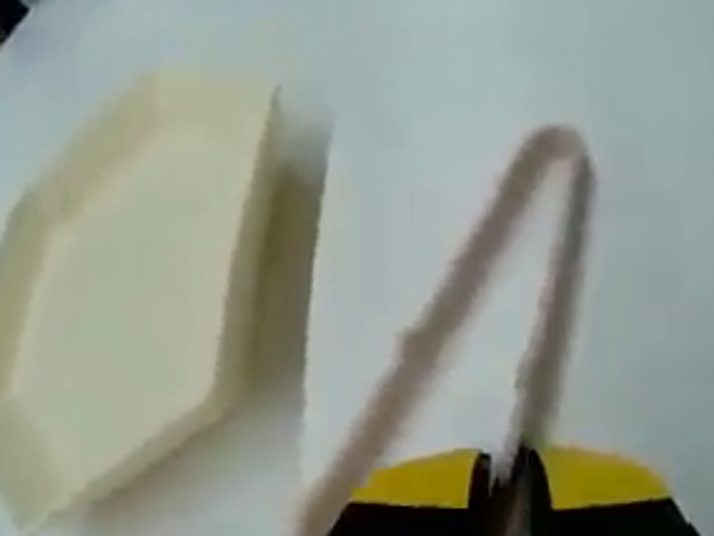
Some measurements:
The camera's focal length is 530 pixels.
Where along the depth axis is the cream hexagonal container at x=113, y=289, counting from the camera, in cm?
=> 23 cm
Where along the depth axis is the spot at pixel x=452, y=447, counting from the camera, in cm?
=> 13 cm
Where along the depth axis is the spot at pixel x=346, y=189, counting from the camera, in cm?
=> 20 cm
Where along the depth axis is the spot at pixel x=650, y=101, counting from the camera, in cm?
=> 15 cm
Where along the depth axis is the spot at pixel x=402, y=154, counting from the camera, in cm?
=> 19 cm
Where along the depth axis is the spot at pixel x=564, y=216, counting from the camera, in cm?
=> 15 cm
